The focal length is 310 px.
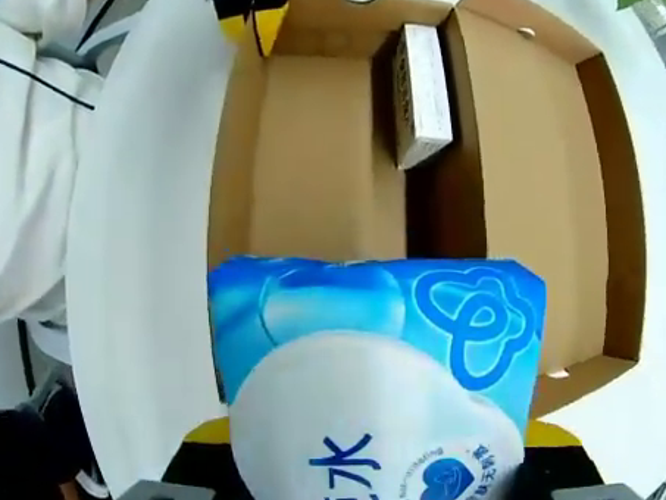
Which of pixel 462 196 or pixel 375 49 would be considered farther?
pixel 375 49

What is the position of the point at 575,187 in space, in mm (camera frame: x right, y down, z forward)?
(186, -55, 185)

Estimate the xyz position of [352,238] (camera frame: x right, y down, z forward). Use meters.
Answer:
(0.015, -0.009, 0.248)

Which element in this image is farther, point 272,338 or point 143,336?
point 143,336

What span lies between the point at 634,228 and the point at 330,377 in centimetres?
27.1

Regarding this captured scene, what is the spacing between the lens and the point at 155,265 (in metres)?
0.24

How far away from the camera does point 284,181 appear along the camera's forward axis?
249 millimetres

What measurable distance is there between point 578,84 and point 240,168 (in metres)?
0.32

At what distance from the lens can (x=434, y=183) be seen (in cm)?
23.2

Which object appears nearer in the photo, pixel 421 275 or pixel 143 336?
pixel 421 275

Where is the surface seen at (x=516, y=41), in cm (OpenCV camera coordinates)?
(14.8, -18.8, 18.9)

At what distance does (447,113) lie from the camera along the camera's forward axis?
7.63 inches

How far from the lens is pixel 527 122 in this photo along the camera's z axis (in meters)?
0.18

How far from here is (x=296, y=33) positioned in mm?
226

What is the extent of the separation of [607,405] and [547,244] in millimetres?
314

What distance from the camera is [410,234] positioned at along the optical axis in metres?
0.25

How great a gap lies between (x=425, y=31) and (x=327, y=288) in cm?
24.3

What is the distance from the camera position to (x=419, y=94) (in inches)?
7.68

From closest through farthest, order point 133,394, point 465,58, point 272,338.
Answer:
point 272,338
point 465,58
point 133,394

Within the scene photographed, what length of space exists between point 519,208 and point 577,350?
12.4 cm

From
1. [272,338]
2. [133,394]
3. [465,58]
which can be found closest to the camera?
[272,338]

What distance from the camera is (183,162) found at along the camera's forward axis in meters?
0.25

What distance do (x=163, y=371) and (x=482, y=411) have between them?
26.3 centimetres
